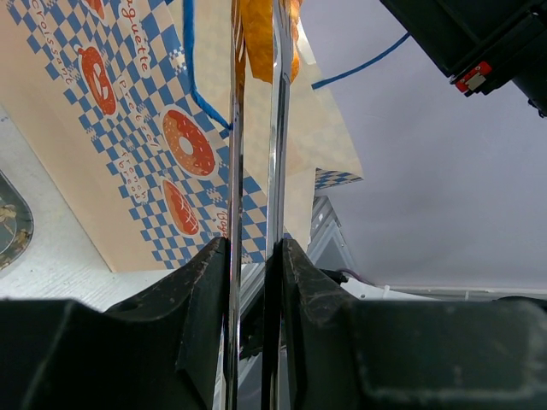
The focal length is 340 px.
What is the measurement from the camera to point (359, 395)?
0.032 m

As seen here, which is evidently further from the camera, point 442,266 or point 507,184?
point 442,266

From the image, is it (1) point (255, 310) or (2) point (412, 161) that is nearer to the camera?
(1) point (255, 310)

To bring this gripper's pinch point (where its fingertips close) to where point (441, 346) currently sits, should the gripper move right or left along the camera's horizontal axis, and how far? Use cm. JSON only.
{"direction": "right", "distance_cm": 2.2}

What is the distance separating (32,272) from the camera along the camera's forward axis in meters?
0.344

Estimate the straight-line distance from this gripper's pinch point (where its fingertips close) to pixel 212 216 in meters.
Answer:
0.136

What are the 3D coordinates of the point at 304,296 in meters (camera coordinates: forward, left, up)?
(0.082, -0.009, -0.022)

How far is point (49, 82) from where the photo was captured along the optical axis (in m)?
0.291

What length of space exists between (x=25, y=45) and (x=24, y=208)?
15.5cm

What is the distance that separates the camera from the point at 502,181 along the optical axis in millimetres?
567

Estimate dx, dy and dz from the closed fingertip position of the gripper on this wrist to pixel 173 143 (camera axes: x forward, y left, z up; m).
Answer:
(0.104, 0.066, 0.065)

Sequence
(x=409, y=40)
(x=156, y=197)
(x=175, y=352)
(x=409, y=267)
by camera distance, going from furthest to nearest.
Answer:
(x=409, y=267)
(x=409, y=40)
(x=156, y=197)
(x=175, y=352)

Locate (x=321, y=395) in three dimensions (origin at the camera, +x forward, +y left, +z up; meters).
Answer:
(0.053, -0.009, -0.030)

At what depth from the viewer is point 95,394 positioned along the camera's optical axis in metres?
0.042

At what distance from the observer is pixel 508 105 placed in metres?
0.507

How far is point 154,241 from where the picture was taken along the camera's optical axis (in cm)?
34.6

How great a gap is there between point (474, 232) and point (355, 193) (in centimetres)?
24.2

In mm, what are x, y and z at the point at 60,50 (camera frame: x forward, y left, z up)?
(264, 165, 125)

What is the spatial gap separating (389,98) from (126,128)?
1.565ft

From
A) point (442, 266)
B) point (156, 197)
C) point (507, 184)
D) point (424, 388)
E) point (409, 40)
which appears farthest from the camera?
point (442, 266)

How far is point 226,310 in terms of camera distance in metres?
0.129

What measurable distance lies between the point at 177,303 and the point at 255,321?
0.515 meters

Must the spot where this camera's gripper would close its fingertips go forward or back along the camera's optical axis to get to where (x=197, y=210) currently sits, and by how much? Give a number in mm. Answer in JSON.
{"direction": "forward", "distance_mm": 136}

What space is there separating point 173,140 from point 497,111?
0.517 metres

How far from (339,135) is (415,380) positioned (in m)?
0.288

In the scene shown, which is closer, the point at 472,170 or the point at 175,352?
the point at 175,352

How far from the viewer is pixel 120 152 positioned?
29.6cm
